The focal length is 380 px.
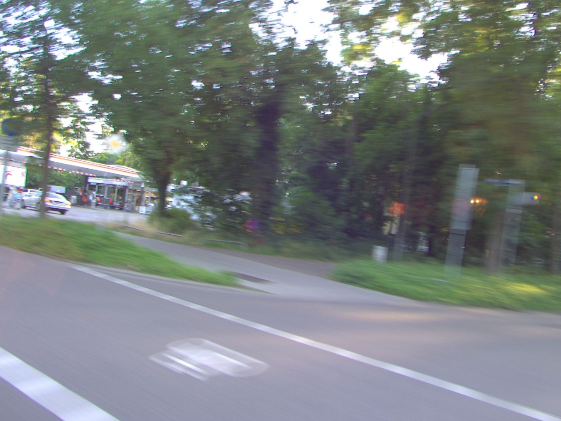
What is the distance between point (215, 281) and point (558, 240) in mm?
25923

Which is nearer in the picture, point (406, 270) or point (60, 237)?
point (60, 237)

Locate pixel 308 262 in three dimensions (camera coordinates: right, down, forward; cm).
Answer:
(116, 210, 1567)

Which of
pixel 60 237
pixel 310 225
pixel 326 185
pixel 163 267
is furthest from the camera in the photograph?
pixel 326 185

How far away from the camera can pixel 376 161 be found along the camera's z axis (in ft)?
72.0

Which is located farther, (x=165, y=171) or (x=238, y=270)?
(x=165, y=171)

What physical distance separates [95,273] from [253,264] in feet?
18.0

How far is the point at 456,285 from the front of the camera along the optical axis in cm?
1108

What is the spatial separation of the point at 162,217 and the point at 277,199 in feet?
26.4

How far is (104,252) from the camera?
9414 mm

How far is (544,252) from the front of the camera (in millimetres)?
26333

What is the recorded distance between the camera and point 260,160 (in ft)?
57.5

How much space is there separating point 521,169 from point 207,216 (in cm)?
1606

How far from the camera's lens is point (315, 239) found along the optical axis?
1950cm

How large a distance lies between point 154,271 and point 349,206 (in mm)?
20376

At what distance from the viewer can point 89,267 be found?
28.8 feet

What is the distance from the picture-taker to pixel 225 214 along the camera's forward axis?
1965 cm

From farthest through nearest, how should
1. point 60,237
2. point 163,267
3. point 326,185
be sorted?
1. point 326,185
2. point 60,237
3. point 163,267

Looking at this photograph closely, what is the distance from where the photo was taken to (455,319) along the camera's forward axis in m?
8.24

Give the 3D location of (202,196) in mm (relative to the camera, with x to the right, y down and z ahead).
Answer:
(-4127, -706, 20625)

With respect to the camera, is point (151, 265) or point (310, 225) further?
point (310, 225)

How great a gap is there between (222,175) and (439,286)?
12.9 m

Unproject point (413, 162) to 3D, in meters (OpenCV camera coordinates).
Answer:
(7.64, -2.64, 21.35)
